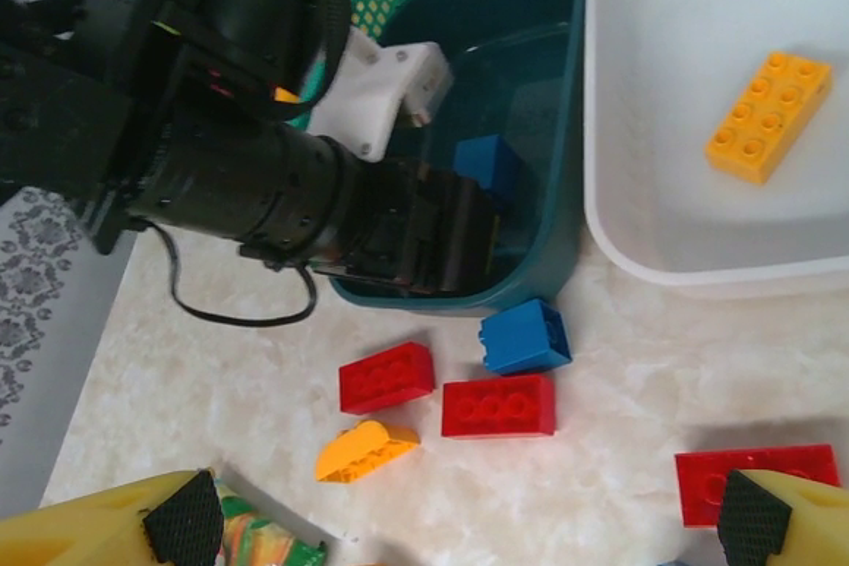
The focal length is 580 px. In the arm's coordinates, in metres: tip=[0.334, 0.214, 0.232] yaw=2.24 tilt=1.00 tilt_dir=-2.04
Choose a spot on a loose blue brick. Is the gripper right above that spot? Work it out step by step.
Loose blue brick: pixel (524, 334)
Spot straight below the gripper: (730, 522)
Gap right in the picture ≈ -0.084 m
Gap up in the picture ≈ 0.097 m
Picture right, in the arm's axes = (cos(yaw), sin(yaw)) = (cos(2.24), sin(2.24)) = (-0.620, 0.784)
Picture up, in the arm's axes = (-sin(yaw), cos(yaw)) = (-0.784, -0.620)
Move = gap right × picture right + gap up × picture up = -0.084 × (-0.620, 0.784) + 0.097 × (-0.784, -0.620) = (-0.024, -0.126) m
Target = tip + move = (0.334, 0.214) + (-0.024, -0.126) = (0.310, 0.088) m
Length of the move = √((-0.024)² + (-0.126)²) = 0.128 m
Lined up (within 0.02 m)? 0.128 ≥ 0.02, so no
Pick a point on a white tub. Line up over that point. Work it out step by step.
White tub: pixel (630, 218)
Spot straight below the gripper: (730, 522)
Gap right in the picture ≈ -0.021 m
Gap up in the picture ≈ 0.154 m
Picture right, in the arm's axes = (cos(yaw), sin(yaw)) = (cos(2.24), sin(2.24)) = (-0.620, 0.784)
Picture up, in the arm's axes = (-sin(yaw), cos(yaw)) = (-0.784, -0.620)
Move = gap right × picture right + gap up × picture up = -0.021 × (-0.620, 0.784) + 0.154 × (-0.784, -0.620) = (-0.108, -0.112) m
Target = tip + move = (0.334, 0.214) + (-0.108, -0.112) = (0.226, 0.102) m
Length of the move = √((-0.108)² + (-0.112)²) = 0.156 m
Lined up to begin with (within 0.02 m)? 0.156 ≥ 0.02, so no
